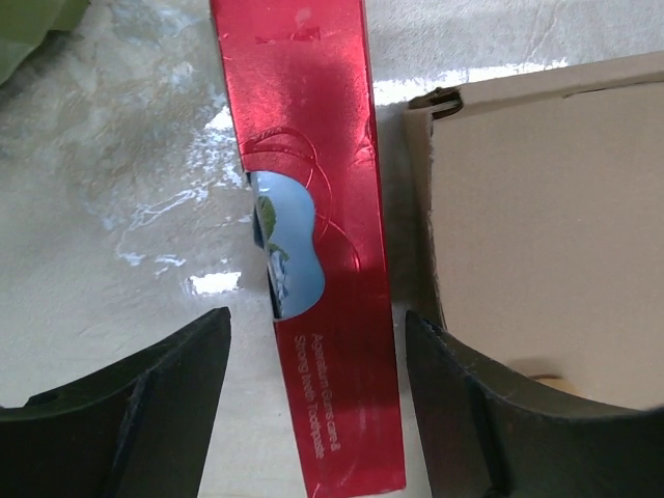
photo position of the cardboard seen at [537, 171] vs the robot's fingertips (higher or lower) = higher
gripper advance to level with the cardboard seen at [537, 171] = 56 mm
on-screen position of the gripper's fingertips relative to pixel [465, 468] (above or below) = above
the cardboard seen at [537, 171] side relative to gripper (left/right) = right
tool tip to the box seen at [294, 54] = 87 mm
